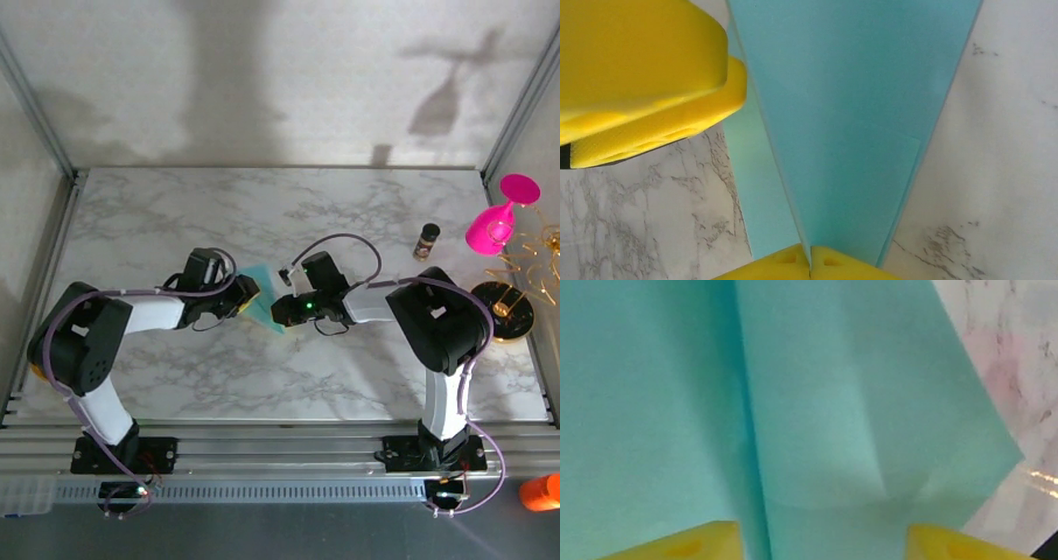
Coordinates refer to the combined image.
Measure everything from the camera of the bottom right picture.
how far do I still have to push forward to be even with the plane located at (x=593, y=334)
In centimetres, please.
0.6
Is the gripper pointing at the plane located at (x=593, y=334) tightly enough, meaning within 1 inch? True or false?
false
